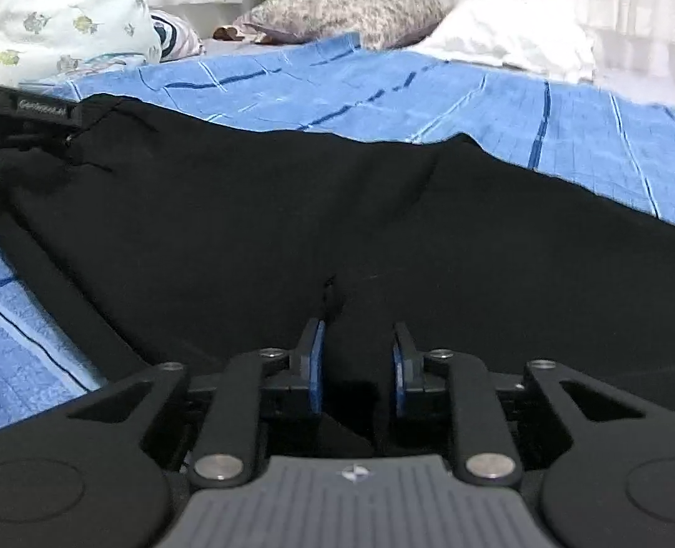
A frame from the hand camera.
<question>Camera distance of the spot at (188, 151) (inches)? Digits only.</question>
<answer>12.1</answer>
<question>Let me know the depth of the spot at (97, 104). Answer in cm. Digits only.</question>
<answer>36.8</answer>
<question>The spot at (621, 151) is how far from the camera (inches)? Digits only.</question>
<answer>15.9</answer>
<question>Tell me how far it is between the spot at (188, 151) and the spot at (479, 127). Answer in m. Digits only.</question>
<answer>0.292</answer>
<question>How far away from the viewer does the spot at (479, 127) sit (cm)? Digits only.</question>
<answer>44.4</answer>
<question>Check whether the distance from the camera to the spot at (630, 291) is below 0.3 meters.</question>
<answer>yes</answer>
